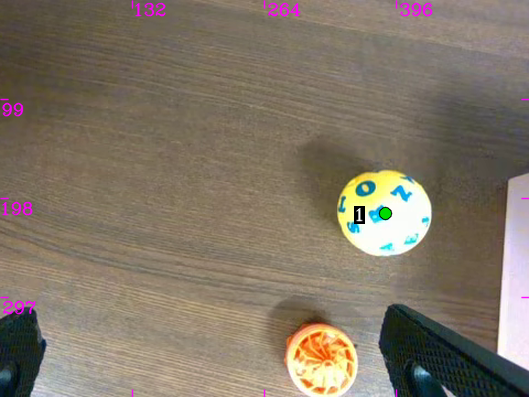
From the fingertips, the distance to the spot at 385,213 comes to 196 mm.
